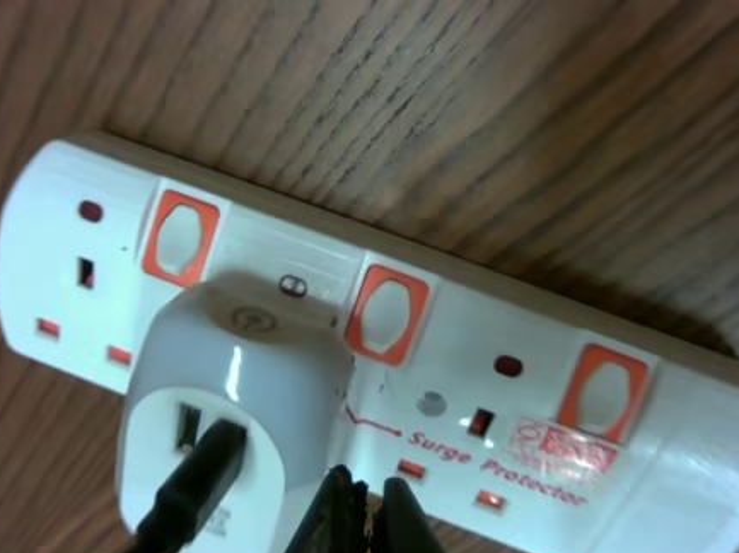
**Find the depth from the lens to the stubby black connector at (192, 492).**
9.4 cm

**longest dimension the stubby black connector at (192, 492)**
2.4 cm

